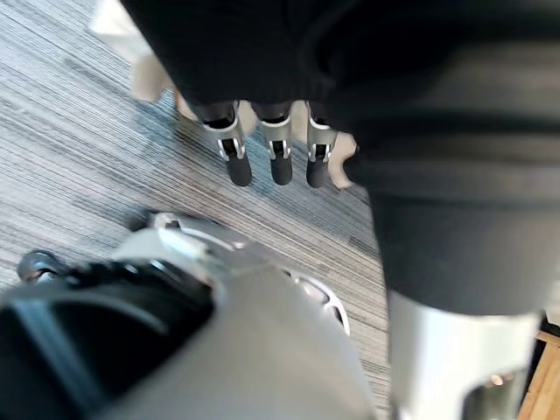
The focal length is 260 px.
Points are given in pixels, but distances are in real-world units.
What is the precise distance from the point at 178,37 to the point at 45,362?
6.08 inches

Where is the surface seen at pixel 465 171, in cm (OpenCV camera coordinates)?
(3.4, -0.9, 5.0)

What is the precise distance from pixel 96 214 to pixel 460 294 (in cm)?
61.2

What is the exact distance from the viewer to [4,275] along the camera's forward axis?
47.4 centimetres

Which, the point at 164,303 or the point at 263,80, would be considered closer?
the point at 263,80

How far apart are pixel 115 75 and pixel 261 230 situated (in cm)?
41.8

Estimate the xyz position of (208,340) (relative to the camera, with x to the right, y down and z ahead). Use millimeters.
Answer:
(-41, 64, 139)

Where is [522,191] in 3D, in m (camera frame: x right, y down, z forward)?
(0.043, -0.005, 0.048)

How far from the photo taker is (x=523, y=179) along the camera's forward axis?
0.048 m

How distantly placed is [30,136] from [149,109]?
203 mm

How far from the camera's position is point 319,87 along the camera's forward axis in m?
0.070

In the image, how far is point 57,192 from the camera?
1.601ft

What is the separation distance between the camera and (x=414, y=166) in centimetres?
5.4

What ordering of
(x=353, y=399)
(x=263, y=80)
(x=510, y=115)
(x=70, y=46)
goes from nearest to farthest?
(x=510, y=115) < (x=263, y=80) < (x=353, y=399) < (x=70, y=46)

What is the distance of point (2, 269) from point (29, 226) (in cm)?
9.2

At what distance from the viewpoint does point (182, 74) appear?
76 millimetres

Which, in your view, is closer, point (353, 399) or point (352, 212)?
point (353, 399)

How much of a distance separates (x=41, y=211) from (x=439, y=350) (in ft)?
2.108

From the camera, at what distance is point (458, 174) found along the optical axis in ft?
0.167

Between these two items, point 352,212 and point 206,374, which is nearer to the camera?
point 206,374

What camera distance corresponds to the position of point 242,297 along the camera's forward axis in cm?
18.6

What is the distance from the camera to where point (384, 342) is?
81.8 centimetres

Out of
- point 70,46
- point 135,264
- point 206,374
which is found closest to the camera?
point 206,374
